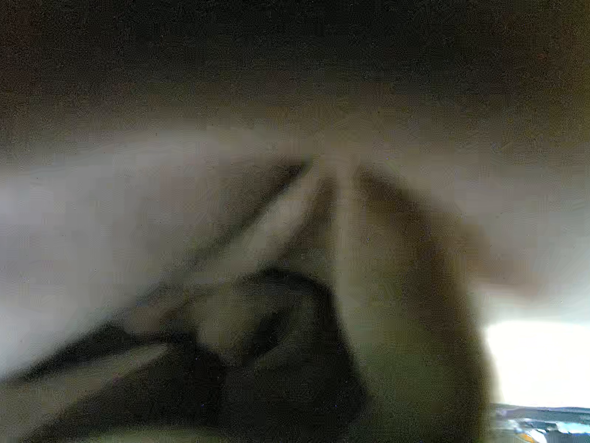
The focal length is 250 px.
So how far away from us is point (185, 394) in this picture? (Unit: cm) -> Looks like 8.0 cm.
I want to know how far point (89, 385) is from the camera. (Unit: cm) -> It's roughly 7.4 cm from the lens.
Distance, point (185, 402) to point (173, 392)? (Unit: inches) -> That's roughly 0.2 in.
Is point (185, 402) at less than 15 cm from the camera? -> yes
